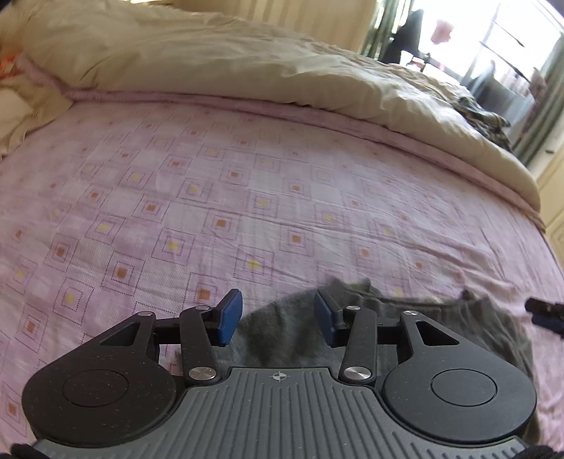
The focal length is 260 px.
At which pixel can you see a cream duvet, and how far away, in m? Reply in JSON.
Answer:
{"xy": [219, 67], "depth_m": 0.397}

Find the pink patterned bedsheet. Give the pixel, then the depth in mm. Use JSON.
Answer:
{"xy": [247, 198], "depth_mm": 307}

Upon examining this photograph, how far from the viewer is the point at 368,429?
0.138 feet

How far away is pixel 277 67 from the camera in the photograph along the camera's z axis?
16.26 inches

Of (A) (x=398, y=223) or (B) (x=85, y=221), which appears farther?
(A) (x=398, y=223)

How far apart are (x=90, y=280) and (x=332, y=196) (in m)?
0.302

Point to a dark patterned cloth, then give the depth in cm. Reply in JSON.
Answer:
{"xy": [483, 117], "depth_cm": 68.5}

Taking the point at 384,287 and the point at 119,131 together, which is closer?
the point at 384,287

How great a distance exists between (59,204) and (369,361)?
341 millimetres

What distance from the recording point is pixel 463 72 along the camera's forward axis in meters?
1.480

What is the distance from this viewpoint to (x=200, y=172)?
1.049 ft

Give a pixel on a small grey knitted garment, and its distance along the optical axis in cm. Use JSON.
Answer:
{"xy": [282, 332], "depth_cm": 20.3}

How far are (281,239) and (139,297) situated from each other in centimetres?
15.4

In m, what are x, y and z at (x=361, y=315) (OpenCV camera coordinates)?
(0.032, 0.030, 0.095)

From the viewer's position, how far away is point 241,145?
0.377m

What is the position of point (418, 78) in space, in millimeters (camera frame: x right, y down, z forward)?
(612, -696, 887)

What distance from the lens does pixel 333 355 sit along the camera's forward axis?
20.2cm

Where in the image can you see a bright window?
(494, 46)

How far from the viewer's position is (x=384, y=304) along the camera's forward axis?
0.798ft

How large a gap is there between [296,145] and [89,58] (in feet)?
1.579

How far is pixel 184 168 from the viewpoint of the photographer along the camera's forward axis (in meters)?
0.318

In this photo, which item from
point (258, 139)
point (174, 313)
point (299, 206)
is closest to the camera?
point (174, 313)
